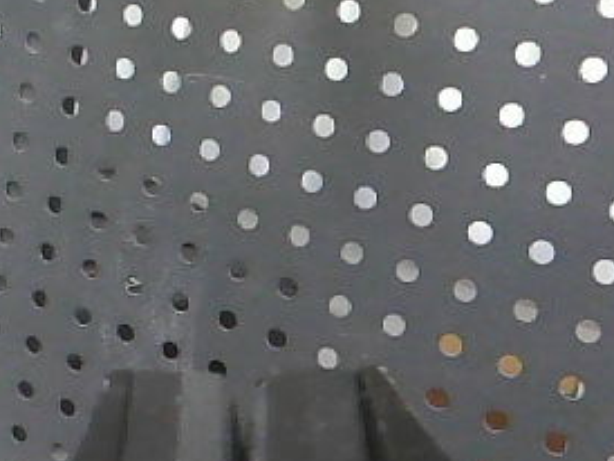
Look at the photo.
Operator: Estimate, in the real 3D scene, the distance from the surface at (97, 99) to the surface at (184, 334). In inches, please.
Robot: 3.0 in.
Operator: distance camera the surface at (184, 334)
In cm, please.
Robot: 33.8 cm.
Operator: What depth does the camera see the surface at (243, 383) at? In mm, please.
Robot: 331 mm.
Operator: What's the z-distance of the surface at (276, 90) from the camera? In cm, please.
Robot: 30.7 cm.
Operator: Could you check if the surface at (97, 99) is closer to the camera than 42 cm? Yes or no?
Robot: Yes.
